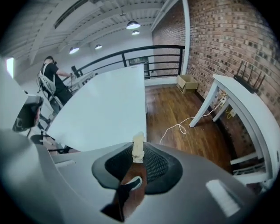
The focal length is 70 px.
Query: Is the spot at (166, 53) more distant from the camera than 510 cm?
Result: no
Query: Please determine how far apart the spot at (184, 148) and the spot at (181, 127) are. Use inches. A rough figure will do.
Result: about 11 in
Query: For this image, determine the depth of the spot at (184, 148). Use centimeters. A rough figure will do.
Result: about 66 cm
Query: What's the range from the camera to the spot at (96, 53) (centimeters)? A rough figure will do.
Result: about 367 cm
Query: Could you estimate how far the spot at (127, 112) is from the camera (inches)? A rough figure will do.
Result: about 8 in
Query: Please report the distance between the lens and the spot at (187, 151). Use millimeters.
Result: about 625 mm
